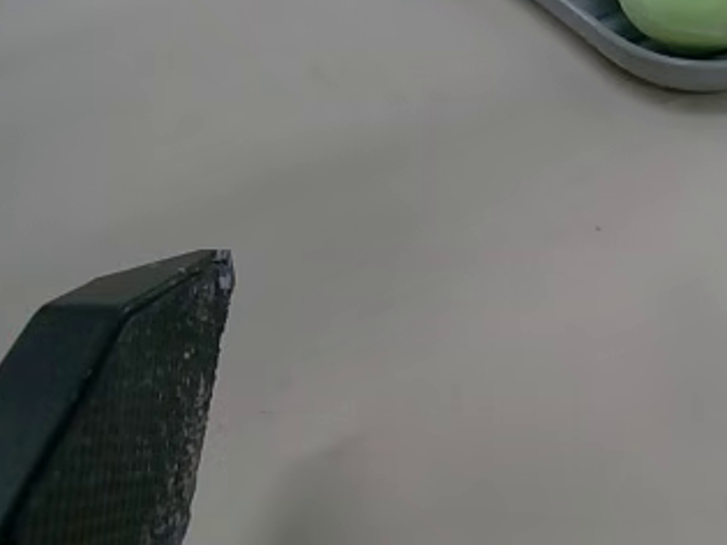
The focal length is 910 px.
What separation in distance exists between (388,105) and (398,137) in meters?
0.011

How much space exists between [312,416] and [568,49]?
0.329ft

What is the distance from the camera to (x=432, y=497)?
11.5 centimetres

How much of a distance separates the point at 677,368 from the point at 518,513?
0.031 meters

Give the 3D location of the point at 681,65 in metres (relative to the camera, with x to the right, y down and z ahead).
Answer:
(0.058, -0.037, 0.157)

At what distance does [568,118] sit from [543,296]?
0.048 m

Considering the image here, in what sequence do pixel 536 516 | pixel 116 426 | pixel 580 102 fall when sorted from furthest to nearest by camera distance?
pixel 580 102 > pixel 536 516 > pixel 116 426

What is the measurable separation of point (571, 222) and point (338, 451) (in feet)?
0.182

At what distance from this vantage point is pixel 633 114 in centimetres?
16.8

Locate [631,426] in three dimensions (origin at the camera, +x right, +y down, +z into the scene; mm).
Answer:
(35, 20, 118)

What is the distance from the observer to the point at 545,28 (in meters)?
0.190

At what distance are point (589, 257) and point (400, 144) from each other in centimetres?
4.8

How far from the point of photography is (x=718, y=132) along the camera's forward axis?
0.159m

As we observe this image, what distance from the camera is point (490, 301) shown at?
0.454 feet

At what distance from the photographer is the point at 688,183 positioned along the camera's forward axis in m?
0.150

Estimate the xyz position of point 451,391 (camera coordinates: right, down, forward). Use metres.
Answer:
(0.012, 0.017, 0.127)

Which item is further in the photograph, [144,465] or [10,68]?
[10,68]

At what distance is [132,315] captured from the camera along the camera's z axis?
7.9 centimetres

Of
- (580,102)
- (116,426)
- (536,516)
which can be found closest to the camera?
(116,426)

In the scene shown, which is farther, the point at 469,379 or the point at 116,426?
the point at 469,379

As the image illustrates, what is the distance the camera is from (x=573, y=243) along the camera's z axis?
14.4 centimetres

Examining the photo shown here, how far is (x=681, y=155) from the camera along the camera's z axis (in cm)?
15.7
